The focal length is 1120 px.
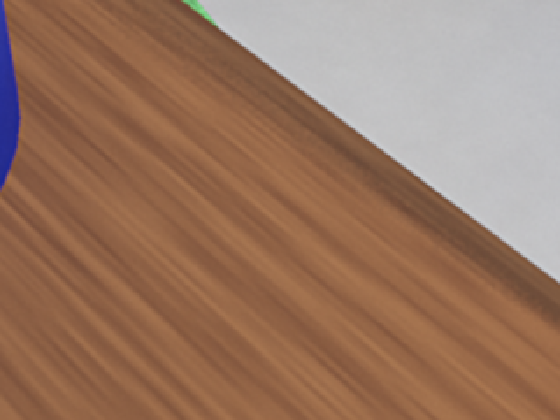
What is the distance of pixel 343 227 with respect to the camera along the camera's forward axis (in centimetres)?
24.4

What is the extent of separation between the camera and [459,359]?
22.6cm

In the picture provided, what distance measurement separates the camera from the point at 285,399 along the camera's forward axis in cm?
21.8

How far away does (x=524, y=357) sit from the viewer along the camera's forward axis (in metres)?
0.23

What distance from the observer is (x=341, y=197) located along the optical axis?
24.9 centimetres

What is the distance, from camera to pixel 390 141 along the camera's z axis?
1.57 m
